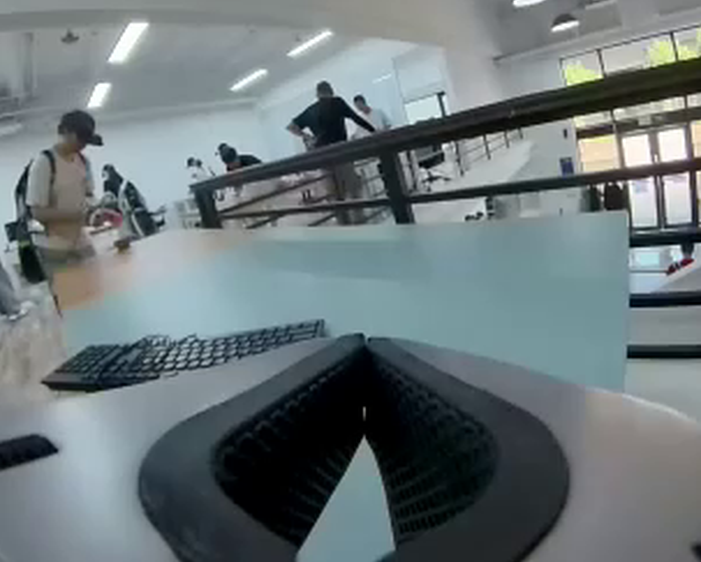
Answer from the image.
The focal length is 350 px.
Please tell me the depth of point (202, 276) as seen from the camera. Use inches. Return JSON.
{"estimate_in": 39.1}
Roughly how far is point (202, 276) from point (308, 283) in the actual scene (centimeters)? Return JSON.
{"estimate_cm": 39.9}
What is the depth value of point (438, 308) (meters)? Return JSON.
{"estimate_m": 0.525}
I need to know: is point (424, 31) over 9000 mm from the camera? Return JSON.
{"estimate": false}
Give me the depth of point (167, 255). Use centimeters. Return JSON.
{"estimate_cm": 139.2}
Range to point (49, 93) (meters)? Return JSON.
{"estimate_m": 3.910}
